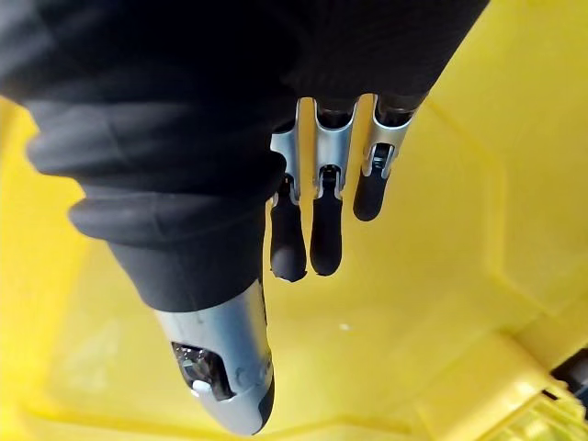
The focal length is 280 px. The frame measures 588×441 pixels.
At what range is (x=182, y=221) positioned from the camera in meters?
0.048

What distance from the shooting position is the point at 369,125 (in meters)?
0.112

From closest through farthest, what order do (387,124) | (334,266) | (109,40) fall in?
(109,40) < (387,124) < (334,266)

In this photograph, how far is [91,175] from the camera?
0.046 m

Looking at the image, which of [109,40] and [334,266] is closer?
[109,40]

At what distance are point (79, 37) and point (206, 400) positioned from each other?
7.3 cm

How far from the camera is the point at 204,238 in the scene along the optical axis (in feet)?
0.167

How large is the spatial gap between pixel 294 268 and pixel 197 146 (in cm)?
8.2

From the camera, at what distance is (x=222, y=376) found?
0.064 m

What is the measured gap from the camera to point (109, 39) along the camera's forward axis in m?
0.036

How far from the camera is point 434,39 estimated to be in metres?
0.057

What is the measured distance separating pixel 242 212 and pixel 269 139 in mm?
16

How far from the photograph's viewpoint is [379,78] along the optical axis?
6.9 cm

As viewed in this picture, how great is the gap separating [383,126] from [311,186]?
0.124 ft

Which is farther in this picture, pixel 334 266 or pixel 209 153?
pixel 334 266

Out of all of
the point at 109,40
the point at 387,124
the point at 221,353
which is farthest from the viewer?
the point at 387,124

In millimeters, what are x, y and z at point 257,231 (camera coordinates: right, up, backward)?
(-6, 0, -60)

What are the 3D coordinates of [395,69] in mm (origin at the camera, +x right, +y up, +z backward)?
(26, 38, -66)

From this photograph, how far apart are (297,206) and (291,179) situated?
0.037 ft

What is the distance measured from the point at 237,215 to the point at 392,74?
0.171 feet

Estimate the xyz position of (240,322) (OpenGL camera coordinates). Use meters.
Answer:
(-0.010, -0.020, -0.061)

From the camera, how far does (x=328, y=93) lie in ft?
0.239

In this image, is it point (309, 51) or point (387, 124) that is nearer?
point (309, 51)
